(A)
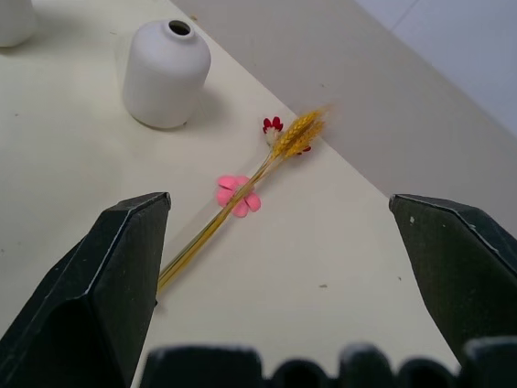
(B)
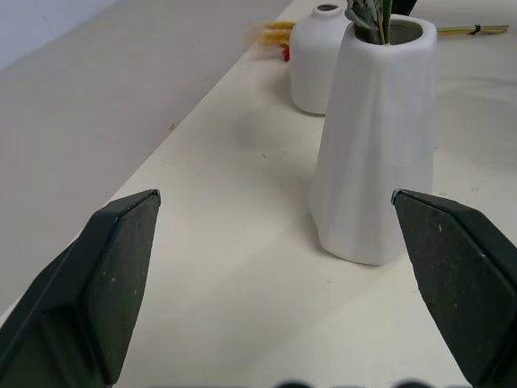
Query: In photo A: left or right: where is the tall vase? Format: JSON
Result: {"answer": "left"}
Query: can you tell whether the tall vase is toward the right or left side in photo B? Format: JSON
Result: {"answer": "right"}
